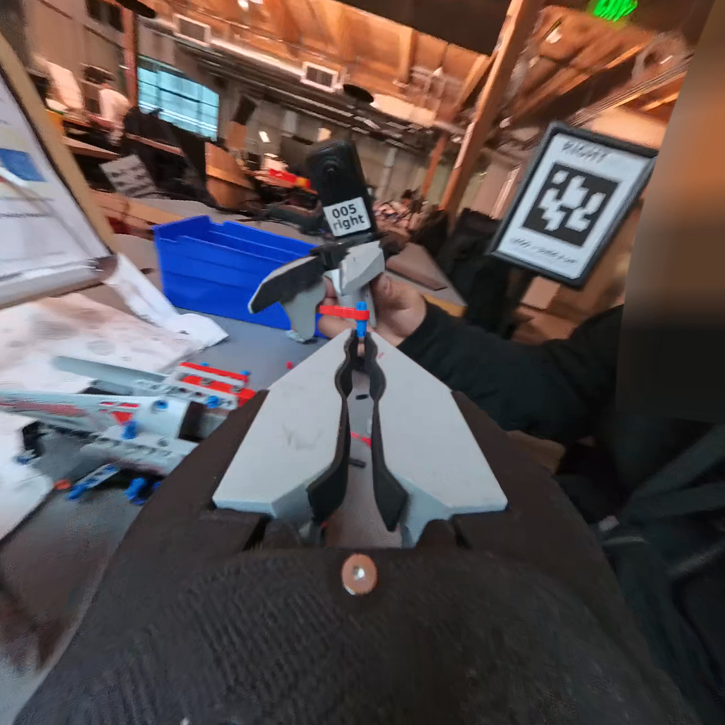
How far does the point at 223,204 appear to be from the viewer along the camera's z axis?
822mm

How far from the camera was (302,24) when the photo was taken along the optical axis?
15.583 feet

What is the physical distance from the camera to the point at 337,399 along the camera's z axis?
0.301ft

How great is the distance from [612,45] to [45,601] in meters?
5.846

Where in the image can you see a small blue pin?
(361, 329)

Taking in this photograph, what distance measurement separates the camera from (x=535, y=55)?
3.362m

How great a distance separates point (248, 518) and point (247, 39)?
7372 mm

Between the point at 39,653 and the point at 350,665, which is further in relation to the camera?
the point at 39,653

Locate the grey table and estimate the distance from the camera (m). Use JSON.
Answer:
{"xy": [251, 349], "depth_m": 0.390}

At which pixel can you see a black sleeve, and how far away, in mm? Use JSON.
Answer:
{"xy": [510, 376], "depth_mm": 356}

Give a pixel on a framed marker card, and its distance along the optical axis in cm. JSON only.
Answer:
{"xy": [569, 204], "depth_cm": 70.9}

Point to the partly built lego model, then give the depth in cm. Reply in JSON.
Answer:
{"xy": [129, 415], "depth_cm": 15.4}

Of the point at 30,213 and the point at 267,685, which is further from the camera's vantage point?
the point at 30,213

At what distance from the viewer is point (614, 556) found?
0.261m

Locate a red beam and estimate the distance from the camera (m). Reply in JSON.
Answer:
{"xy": [340, 311], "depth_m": 0.155}

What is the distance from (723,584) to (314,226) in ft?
3.129

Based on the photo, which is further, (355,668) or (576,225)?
(576,225)

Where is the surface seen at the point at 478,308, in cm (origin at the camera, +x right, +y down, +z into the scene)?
(46.2, -21.5, 120.6)

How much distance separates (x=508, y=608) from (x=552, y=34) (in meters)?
5.975

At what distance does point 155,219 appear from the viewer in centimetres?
63.6

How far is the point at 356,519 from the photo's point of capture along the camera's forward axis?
224 millimetres

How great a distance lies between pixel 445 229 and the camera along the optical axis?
9.550ft

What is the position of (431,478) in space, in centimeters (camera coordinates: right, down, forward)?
(1.6, 2.7, 6.9)
